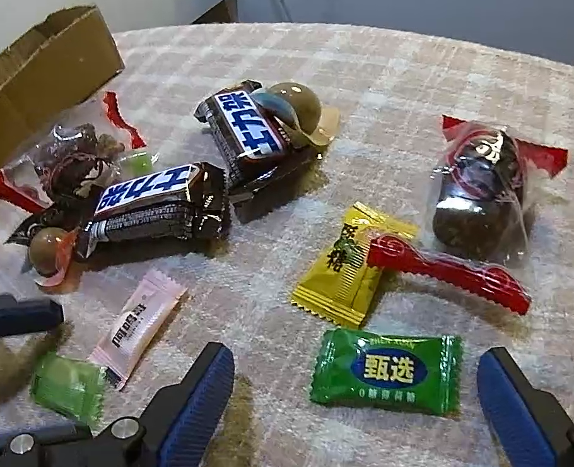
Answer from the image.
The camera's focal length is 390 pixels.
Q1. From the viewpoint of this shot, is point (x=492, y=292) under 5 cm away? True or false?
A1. false

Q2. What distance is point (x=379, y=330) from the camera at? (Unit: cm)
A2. Approximately 12.4 cm.

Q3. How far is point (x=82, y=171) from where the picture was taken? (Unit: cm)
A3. I'd say 18.2 cm.

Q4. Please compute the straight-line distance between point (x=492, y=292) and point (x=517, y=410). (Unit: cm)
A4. That's roughly 4.2 cm.

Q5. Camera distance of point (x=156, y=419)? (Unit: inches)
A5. It's 3.1 in away.

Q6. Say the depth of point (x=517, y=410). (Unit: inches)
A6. About 2.9 in from the camera.

